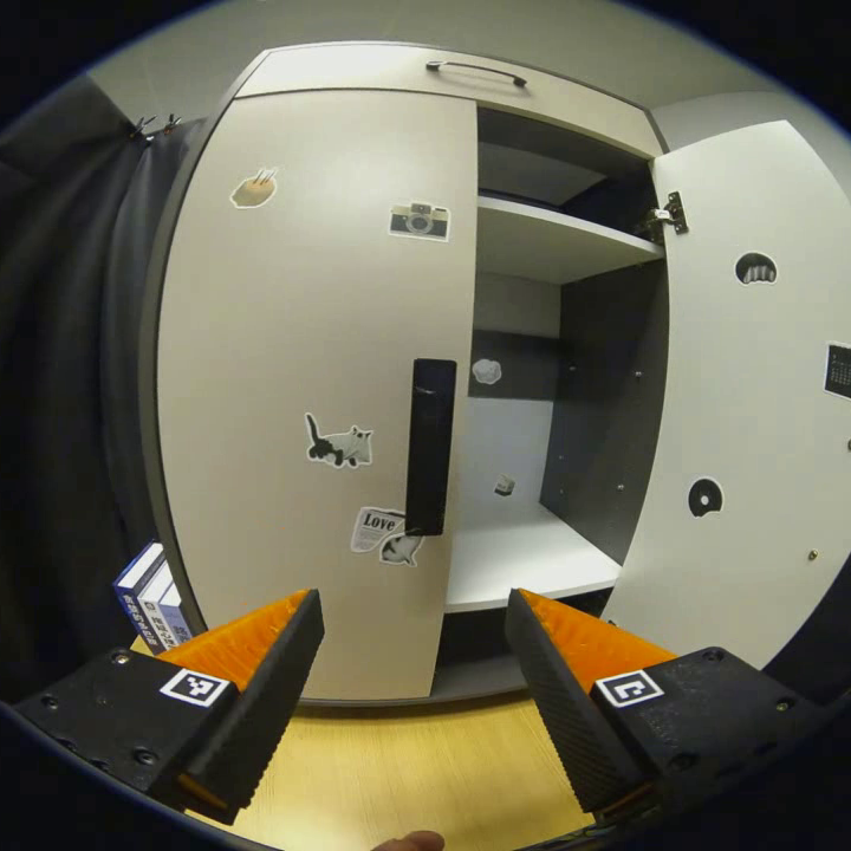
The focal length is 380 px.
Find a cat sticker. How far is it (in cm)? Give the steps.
Location: (340, 450)
Edges: (309, 437), (372, 454)
Apparent size = √((372 − 309)² + (454 − 437)²) = 65 px
Physical size ≈ 5.0 cm
Distance from the camera = focal length × physical size ÷ apparent size = 380 × 5.0 ÷ 65 = 29.2 cm
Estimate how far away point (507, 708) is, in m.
0.409
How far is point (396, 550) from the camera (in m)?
0.312
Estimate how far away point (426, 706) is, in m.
0.420
